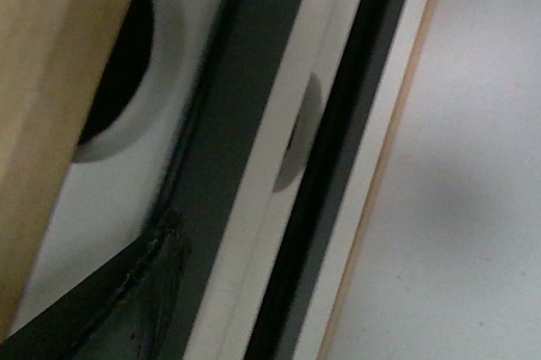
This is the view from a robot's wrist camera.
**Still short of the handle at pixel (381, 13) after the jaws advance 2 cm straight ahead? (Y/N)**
Y

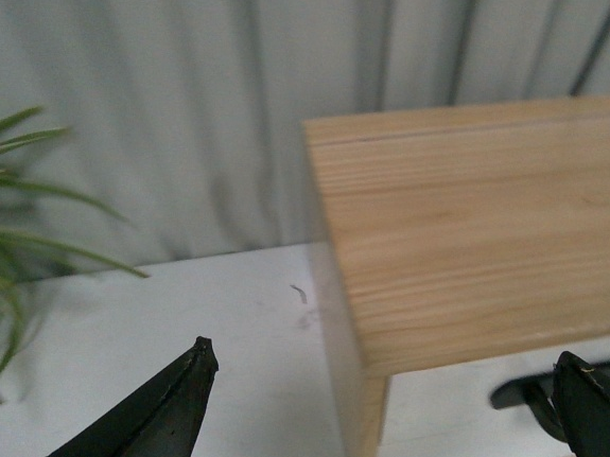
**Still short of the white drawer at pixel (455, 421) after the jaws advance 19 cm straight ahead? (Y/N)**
N

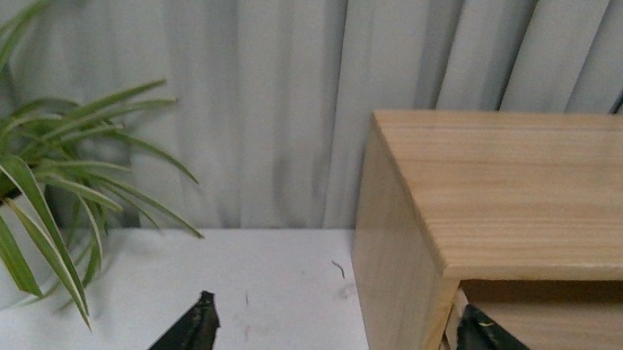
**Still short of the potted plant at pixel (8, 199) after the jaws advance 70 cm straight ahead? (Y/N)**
N

